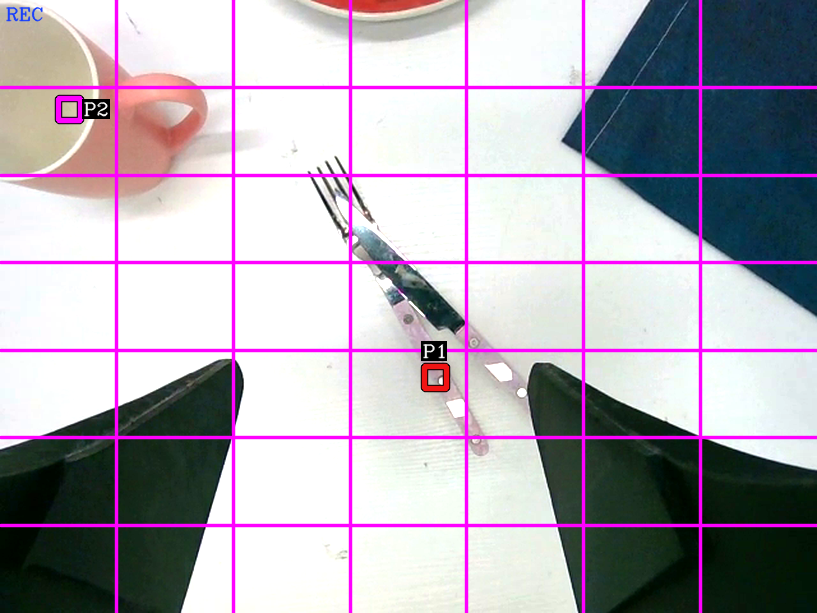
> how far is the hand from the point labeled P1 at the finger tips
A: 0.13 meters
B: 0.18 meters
B
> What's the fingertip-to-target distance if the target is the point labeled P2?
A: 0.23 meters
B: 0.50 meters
A
